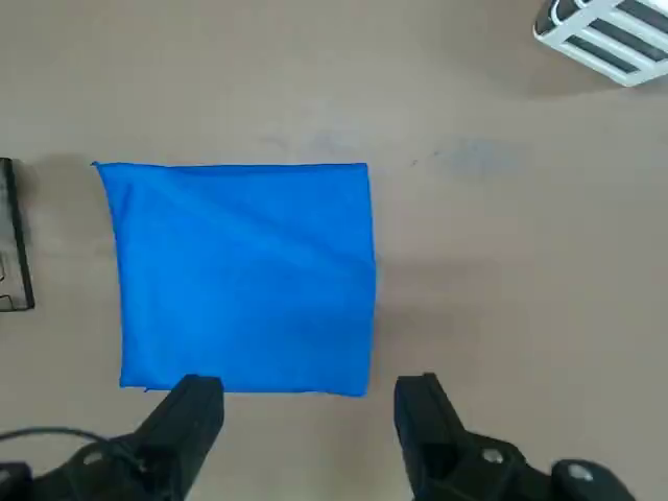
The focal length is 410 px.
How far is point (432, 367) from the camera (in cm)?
62.2
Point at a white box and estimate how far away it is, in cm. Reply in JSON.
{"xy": [611, 31], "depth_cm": 47.2}
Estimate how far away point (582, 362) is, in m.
0.62
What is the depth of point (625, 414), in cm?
63.0
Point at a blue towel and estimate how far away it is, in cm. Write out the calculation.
Location: (245, 276)
Edge pixels: (119, 279), (375, 279)
Apparent size = 375 - 119 = 256 px
Real size: about 38.4 cm
Distance = focal length * real size / apparent size = 410 * 38.4 / 256 = 61.5 cm
